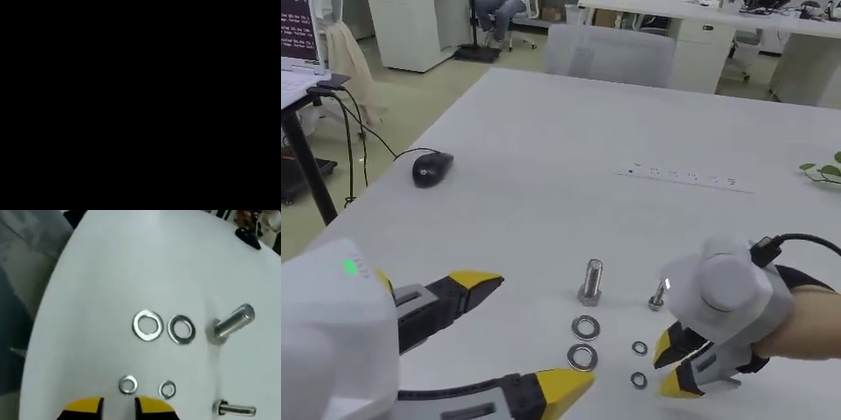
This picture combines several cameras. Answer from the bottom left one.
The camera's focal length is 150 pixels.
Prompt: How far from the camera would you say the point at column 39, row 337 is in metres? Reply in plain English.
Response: Approximately 0.140 m.

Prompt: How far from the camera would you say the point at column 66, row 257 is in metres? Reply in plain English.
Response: Approximately 0.198 m.

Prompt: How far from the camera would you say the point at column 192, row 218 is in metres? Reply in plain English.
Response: Approximately 0.320 m.

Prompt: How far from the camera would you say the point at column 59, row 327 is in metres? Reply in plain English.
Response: Approximately 0.149 m.

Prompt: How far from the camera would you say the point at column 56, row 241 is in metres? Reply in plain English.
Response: Approximately 0.206 m.

